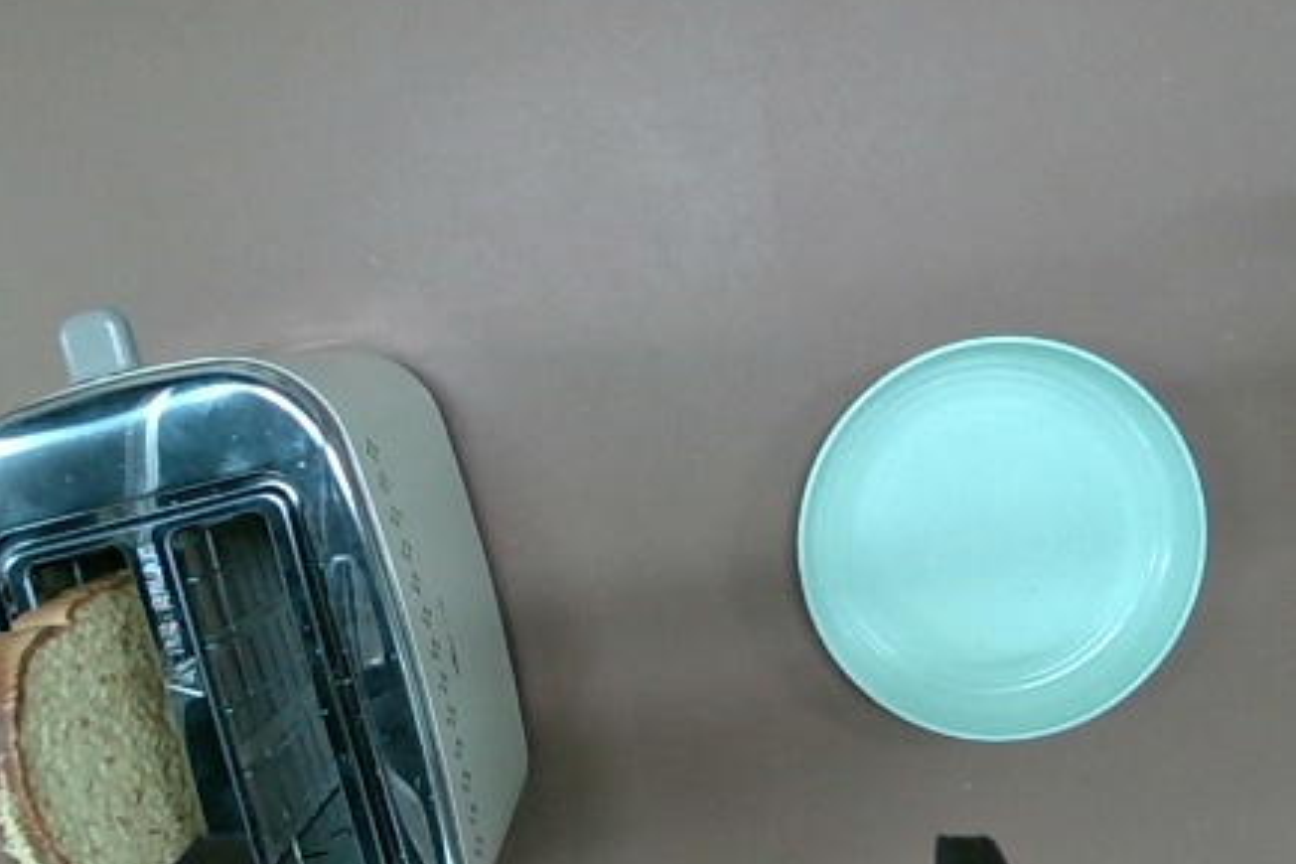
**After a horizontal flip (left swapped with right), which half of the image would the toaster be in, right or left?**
right

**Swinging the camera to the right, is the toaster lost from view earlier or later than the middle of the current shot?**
earlier

